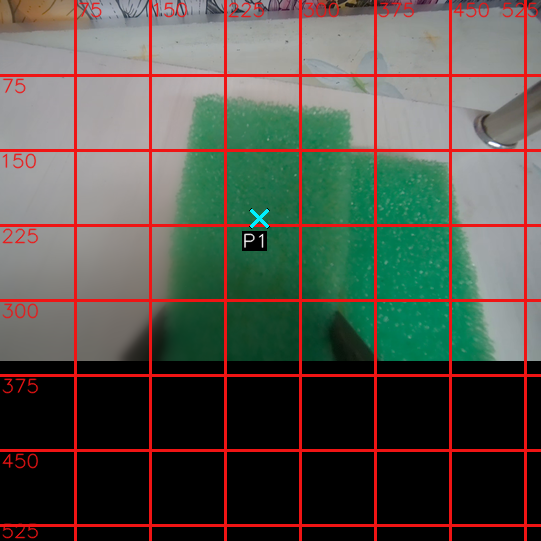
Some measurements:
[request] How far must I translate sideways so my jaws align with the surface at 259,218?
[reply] Just about 0.5 centimeters to the right.
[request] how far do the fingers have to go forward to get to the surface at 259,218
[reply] 1.1 centimeters from the fingertips.
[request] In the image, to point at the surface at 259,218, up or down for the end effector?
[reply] Up, in its own frame.
